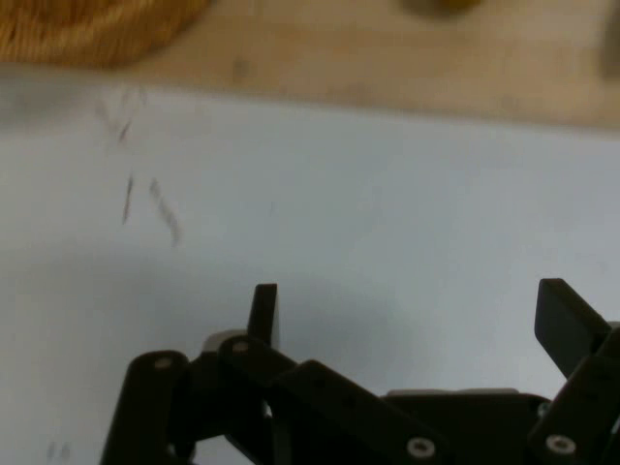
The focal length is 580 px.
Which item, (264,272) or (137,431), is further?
(264,272)

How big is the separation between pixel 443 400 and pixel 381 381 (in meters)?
0.212

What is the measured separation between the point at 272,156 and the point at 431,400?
0.257 metres

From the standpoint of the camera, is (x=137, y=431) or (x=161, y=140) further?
(x=161, y=140)

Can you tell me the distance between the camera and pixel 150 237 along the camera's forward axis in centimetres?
35.1

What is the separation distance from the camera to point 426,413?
11.3 centimetres

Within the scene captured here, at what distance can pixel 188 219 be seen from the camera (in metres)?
0.352

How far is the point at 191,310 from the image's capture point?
34.0 centimetres

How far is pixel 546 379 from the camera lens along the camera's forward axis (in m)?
0.315

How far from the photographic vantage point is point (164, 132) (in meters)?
0.366

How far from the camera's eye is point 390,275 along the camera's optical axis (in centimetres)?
33.4

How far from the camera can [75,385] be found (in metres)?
0.336

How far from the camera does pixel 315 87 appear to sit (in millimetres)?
367

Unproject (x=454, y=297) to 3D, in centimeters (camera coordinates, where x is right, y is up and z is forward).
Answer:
(8.1, -3.7, 32.8)

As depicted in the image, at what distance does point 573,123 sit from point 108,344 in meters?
0.302

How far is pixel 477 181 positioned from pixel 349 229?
79 mm

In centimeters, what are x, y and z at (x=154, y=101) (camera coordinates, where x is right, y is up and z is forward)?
(-9.8, 8.2, 37.1)

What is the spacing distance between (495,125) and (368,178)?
3.20 inches

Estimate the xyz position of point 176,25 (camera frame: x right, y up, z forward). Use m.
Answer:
(-0.084, 0.130, 0.370)

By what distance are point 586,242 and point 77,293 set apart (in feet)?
0.959
